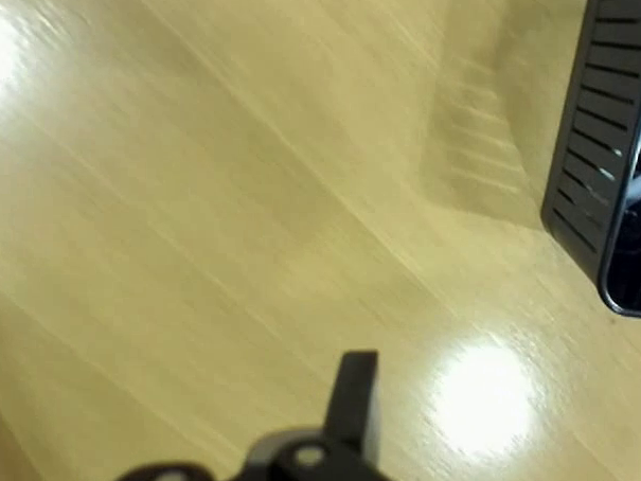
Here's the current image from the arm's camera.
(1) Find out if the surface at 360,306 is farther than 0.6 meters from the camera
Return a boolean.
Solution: False
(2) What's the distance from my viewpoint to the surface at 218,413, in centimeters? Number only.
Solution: 41
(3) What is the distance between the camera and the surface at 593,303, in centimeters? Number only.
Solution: 40
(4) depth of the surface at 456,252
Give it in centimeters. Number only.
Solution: 39
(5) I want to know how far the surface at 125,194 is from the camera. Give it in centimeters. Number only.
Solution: 38
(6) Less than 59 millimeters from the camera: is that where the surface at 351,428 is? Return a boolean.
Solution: False
